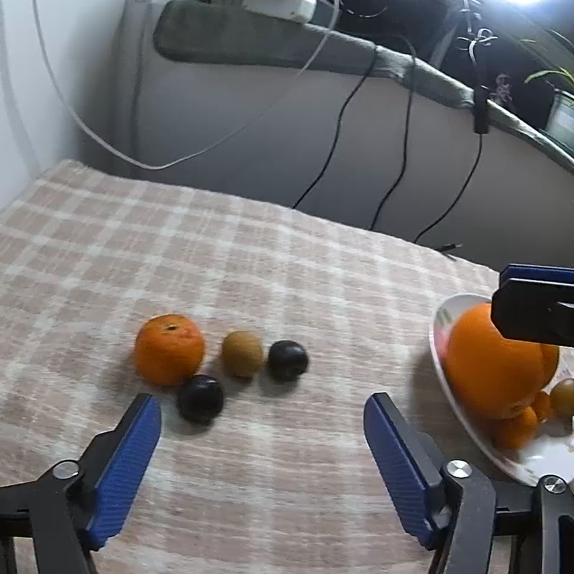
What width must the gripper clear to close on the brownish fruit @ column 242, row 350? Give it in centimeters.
That'd be about 2.3 cm.
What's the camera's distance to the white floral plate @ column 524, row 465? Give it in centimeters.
Roughly 17.2 cm.
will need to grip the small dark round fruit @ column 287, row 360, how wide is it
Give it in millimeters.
Approximately 24 mm.
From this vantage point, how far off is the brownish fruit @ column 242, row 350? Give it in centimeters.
Close to 19.5 cm.
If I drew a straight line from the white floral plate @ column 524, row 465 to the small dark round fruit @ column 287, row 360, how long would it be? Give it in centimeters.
It's about 18.1 cm.
